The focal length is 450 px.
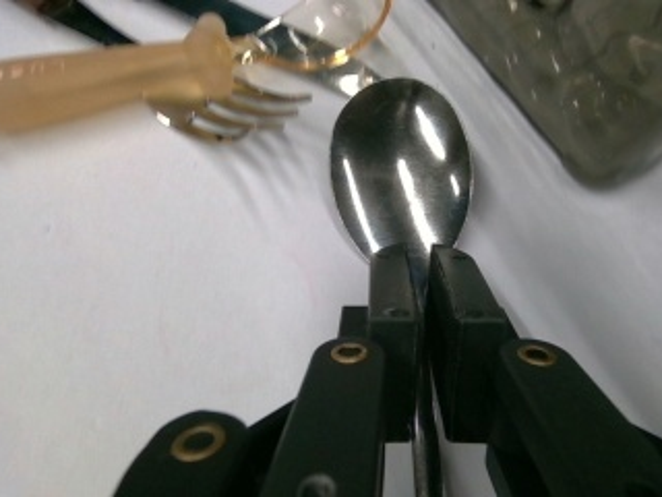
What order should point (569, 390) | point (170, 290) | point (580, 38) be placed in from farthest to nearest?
point (170, 290) → point (580, 38) → point (569, 390)

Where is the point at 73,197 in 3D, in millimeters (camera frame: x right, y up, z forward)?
(-72, 14, 134)

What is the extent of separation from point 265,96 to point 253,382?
0.082 metres

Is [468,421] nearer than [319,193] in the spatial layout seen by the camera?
Yes

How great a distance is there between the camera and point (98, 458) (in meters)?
0.106

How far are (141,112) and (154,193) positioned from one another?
0.030 m

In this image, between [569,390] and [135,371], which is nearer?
[569,390]

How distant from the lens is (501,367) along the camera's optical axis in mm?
60

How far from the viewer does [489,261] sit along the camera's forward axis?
0.368 feet

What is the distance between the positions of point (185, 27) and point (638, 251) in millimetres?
153

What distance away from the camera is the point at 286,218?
123 millimetres

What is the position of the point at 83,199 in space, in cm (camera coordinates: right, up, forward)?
(-6.9, 1.4, 13.3)

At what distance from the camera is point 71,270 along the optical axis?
0.410 feet

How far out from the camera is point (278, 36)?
0.142 m

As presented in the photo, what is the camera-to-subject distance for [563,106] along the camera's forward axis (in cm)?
10.8

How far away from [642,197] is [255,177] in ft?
0.349

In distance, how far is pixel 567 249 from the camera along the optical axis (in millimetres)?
111

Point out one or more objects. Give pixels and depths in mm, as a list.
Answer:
- steel spoon (400, 172): 98 mm
